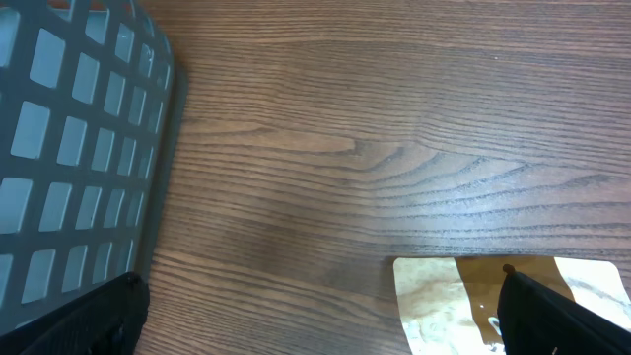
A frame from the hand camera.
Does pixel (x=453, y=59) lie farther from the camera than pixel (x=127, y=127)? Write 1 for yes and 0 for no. 1
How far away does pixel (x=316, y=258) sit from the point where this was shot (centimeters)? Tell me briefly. The z-distance from the camera to pixel (x=316, y=258) is 26.2 cm.
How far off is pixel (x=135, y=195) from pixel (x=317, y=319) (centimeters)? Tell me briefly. The estimated distance from pixel (x=135, y=195) to pixel (x=317, y=319) is 17.0 cm.
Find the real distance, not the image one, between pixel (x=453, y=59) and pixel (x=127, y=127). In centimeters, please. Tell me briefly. The direct distance between pixel (x=453, y=59) and pixel (x=127, y=127) works out to 25.6 cm.
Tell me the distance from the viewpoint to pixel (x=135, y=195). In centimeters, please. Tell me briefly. Pixel (x=135, y=195) has a depth from the camera of 23.7 cm.
